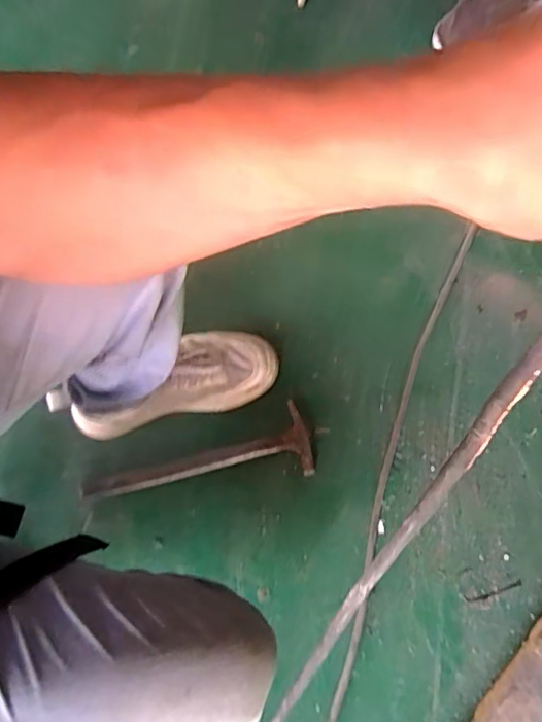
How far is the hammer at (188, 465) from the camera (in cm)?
76.1
